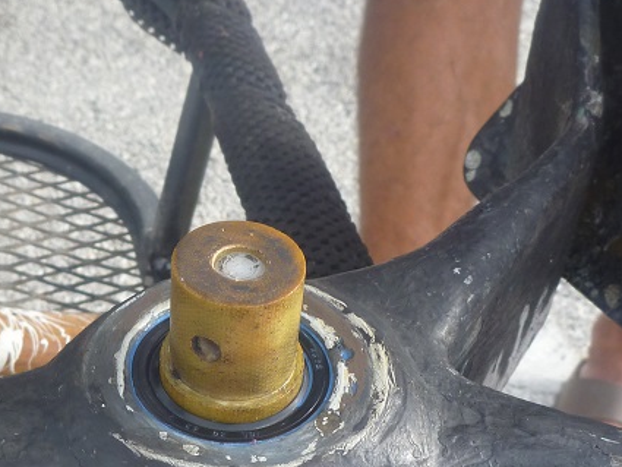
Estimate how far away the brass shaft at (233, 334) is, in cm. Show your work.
Edges: (233, 220), (233, 424)
True size: about 4.5 cm
Size in pixels = 424 - 220 = 204 px
Focal length: about 1260 px
Depth = focal length * true size / size in pixels = 1260 * 4.5 / 204 = 27.8 cm
